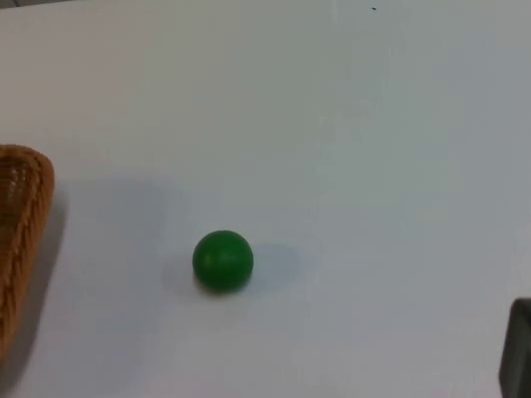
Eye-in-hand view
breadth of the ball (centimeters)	4
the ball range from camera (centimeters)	42
